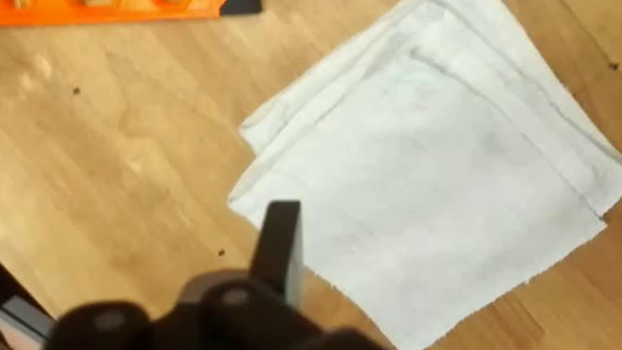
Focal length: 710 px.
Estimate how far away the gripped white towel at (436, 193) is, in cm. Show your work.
Real span ≈ 20.6 cm
Opposite edges: (328, 55), (510, 288)
Span in the image = sqrt((510 - 328)^2 + (288 - 55)^2) = 296 px
Depth = focal length * real span / span in the image = 710 * 20.6 / 296 = 49.4 cm
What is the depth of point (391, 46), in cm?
46.9
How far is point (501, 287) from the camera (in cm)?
49.8
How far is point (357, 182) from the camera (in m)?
0.490
